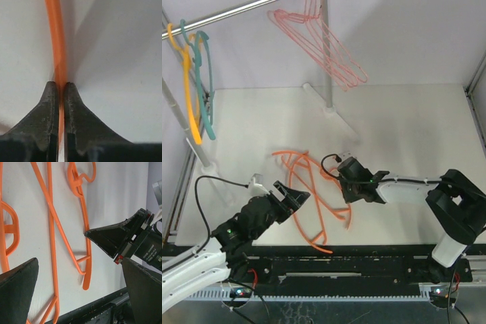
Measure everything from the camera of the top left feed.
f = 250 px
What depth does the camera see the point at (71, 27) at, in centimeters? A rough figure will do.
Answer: 14 centimeters
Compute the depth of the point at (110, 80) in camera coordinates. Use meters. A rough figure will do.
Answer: 0.15 meters
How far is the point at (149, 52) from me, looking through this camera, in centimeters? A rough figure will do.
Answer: 14 centimeters
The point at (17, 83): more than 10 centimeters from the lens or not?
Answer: yes
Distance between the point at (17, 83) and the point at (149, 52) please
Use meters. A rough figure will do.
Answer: 0.08 meters
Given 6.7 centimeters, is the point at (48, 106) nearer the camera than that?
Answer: no
